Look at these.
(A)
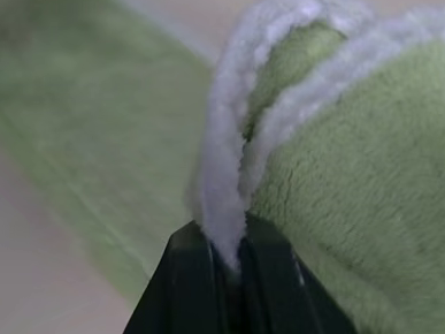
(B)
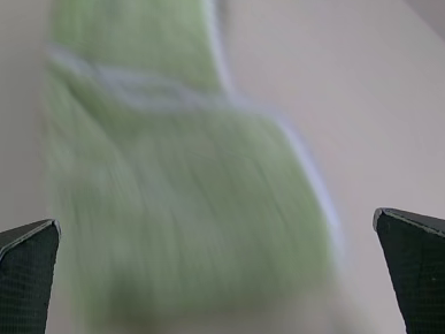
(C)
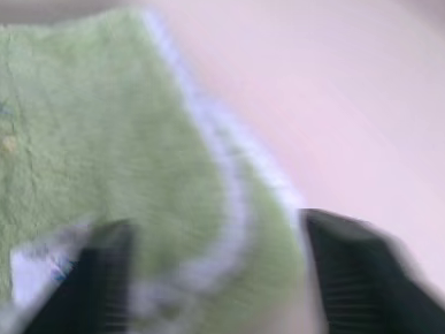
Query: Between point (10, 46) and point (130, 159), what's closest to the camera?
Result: Point (130, 159) is the nearer one.
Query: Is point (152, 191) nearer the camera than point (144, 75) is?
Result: yes
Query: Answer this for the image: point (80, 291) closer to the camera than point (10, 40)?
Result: yes
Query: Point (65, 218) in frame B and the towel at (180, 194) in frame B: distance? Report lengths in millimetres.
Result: roughly 56 mm
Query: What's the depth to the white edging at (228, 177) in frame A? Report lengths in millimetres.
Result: 82 mm from the camera.
